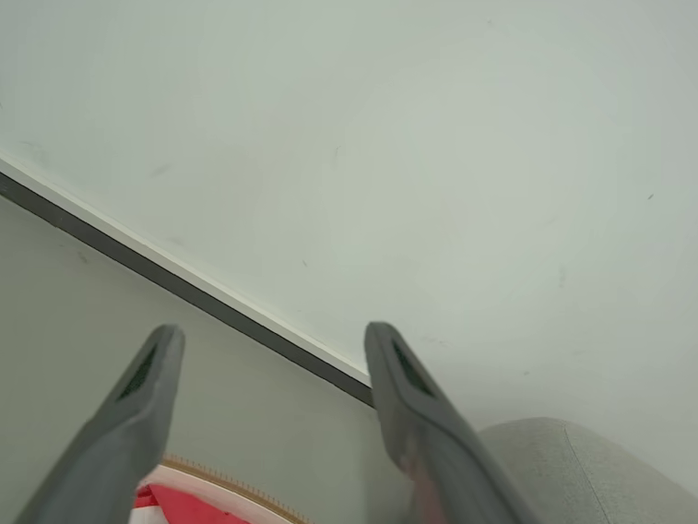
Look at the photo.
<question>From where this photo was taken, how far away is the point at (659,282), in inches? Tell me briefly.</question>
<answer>From the viewpoint of this photo, the point at (659,282) is 32.5 in away.</answer>
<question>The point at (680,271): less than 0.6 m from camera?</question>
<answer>No.</answer>
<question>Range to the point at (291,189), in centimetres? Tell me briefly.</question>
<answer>The point at (291,189) sits 71.0 cm from the camera.</answer>
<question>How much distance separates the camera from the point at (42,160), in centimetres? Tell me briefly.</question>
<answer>The point at (42,160) sits 65.6 cm from the camera.</answer>
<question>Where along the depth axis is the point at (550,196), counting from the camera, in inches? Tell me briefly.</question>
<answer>The range from the camera to the point at (550,196) is 29.1 in.</answer>
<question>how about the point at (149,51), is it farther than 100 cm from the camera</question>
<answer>No.</answer>
